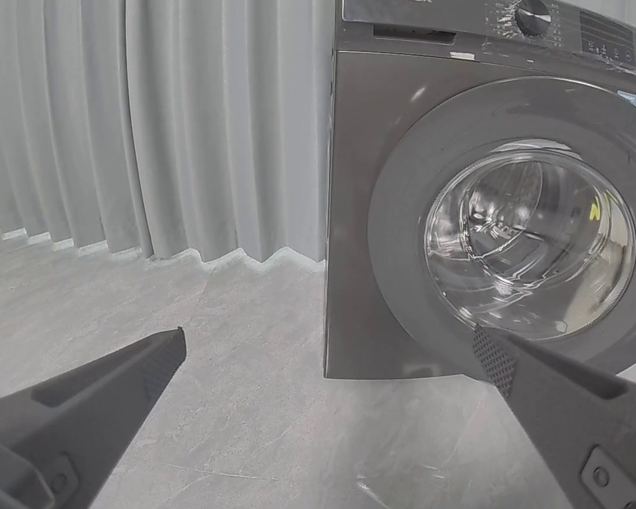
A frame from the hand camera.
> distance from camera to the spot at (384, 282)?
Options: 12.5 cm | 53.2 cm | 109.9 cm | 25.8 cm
53.2 cm
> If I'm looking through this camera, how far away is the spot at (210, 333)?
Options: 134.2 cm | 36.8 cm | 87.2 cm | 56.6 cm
87.2 cm
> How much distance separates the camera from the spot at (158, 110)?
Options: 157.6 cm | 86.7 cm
86.7 cm
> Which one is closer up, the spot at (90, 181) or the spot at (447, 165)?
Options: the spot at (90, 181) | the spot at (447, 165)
the spot at (447, 165)
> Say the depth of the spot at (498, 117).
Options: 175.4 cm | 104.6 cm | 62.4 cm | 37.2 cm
37.2 cm
